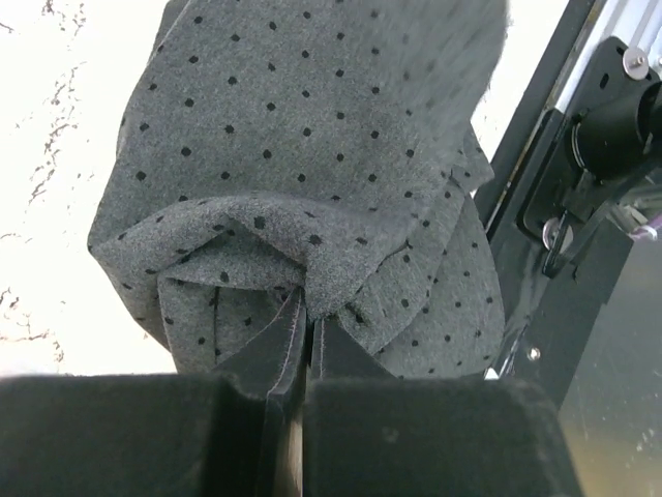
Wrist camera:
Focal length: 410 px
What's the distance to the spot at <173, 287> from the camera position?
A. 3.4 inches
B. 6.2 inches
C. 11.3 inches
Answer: B
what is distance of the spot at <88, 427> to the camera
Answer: 1.3 inches
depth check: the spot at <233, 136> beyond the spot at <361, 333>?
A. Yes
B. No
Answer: A
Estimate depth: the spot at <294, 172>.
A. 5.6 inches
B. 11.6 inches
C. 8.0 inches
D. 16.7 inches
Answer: C
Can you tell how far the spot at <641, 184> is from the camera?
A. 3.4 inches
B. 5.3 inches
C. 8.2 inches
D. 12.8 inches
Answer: D
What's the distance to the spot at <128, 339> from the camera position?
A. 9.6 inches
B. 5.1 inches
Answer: A
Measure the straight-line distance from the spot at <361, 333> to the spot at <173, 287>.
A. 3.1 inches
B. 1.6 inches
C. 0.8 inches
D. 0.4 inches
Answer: A
